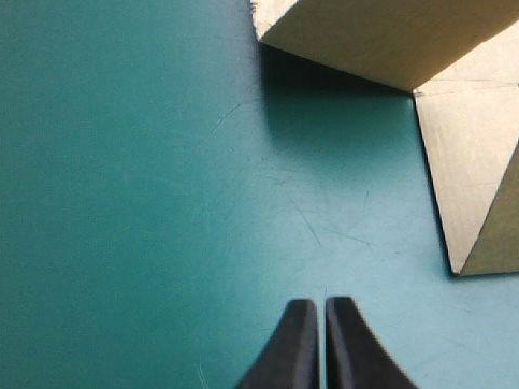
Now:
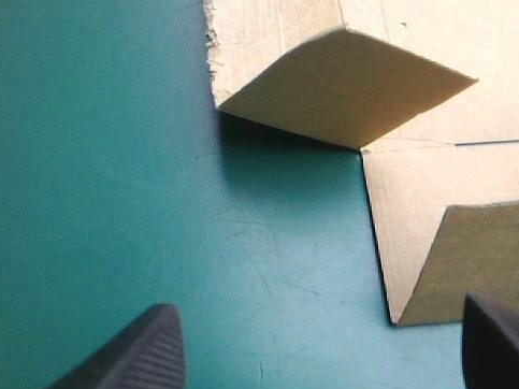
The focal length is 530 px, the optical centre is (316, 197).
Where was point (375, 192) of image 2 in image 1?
[430, 137]
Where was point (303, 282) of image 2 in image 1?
[354, 231]
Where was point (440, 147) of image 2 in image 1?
[501, 87]
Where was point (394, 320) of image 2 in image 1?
[456, 270]
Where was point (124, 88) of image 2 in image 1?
[161, 35]
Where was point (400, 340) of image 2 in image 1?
[461, 292]
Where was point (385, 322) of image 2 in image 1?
[444, 274]
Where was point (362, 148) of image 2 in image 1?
[415, 90]
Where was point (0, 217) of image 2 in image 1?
[39, 167]
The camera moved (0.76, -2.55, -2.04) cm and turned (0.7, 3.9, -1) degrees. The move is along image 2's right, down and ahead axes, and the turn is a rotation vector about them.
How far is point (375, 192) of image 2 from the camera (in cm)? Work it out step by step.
In image 1: (430, 137)
Lens distortion: small
Without the rotation = (430, 137) rotated by (-0.7, -3.9, 1) degrees = (394, 146)
Disparity in y = 146 − 192 = -46 px
Pixels from centre = 146 − 197 = -51 px
Depth = (focal length × move down − pixels from centre × move ahead) ÷ disparity = (530 × (-2.55) − (-51) × (-2.04)) ÷ (-46) = (-1351.5 − 104.04) ÷ (-46) = -1455.54 ÷ (-46) = 31.6 cm
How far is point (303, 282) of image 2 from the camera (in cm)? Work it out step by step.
In image 1: (354, 231)
Lens distortion: small
Without the rotation = (354, 231) rotated by (-0.7, -3.9, 1) degrees = (317, 238)
Disparity in y = 238 − 282 = -44 px
Pixels from centre = 238 − 197 = 41 px
Depth = (focal length × move down − pixels from centre × move ahead) ÷ disparity = (530 × (-2.55) − 41 × (-2.04)) ÷ (-44) = (-1351.5 − (-83.64)) ÷ (-44) = -1267.86 ÷ (-44) = 28.8 cm
